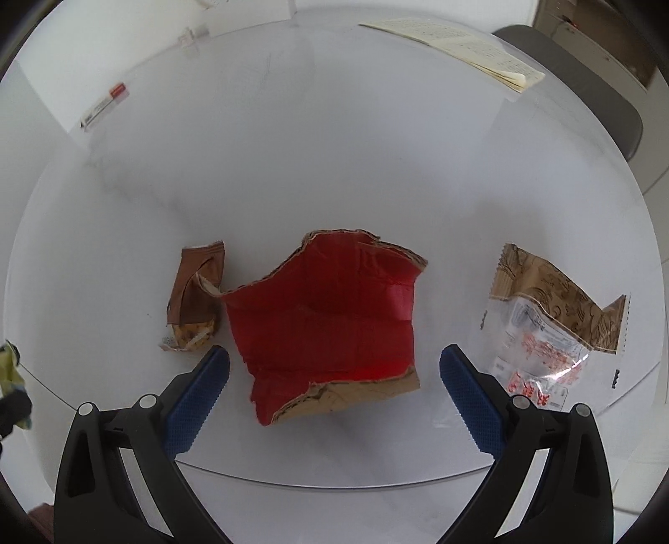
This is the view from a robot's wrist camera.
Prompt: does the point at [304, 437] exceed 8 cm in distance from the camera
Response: yes

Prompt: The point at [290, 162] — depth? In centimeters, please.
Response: around 17.5 cm

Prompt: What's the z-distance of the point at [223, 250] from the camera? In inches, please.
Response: around 5.6 in

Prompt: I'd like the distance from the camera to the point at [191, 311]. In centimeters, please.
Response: around 12.9 cm

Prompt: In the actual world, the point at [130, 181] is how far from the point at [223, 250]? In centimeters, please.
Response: around 17.1 cm

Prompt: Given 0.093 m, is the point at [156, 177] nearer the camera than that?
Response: no

